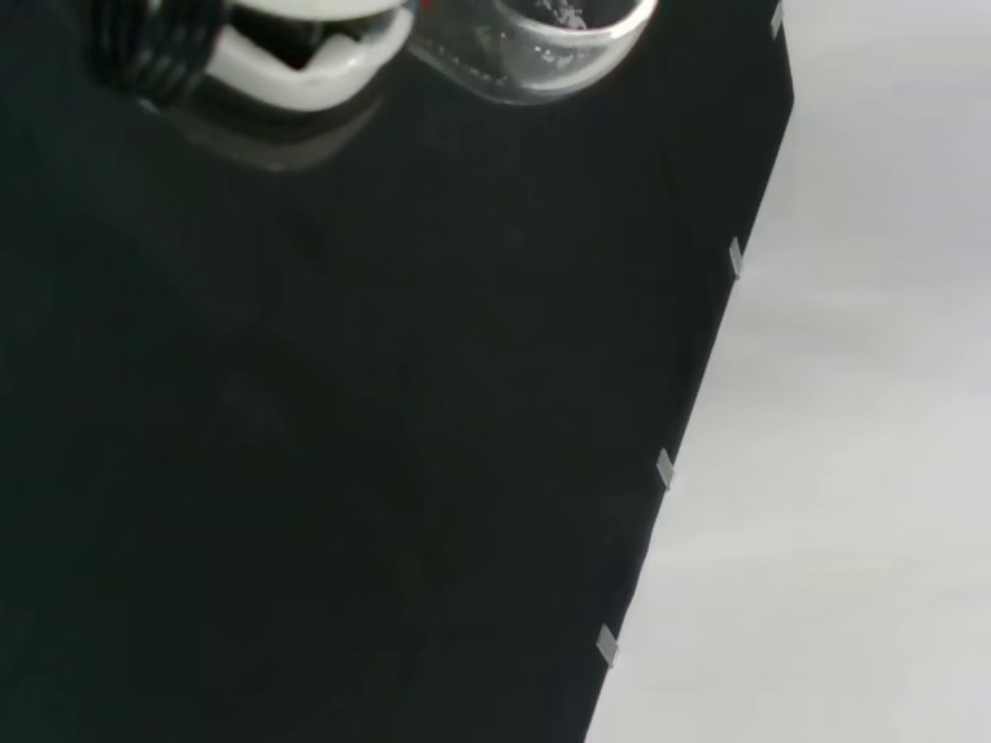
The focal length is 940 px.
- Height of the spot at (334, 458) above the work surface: 0 centimeters
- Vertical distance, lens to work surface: 29 centimeters
